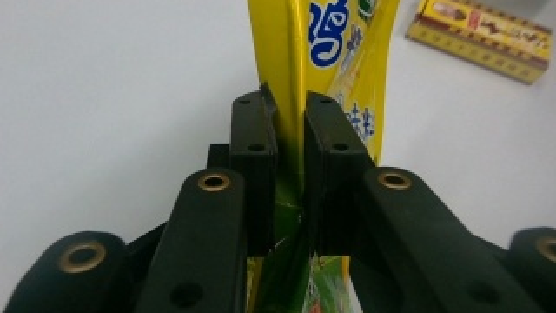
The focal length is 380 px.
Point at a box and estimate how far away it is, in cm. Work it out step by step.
Position in the image: (480, 33)
Opposite edges: (417, 9), (547, 59)
Span in the image = √((547 − 417)² + (59 − 9)²) = 139 px
Actual span ≈ 11.9 cm
Distance from the camera = focal length × actual span / span in the image = 380 × 11.9 / 139 = 32.5 cm
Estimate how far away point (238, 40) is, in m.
0.342
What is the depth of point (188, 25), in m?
0.348
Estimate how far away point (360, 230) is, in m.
0.081
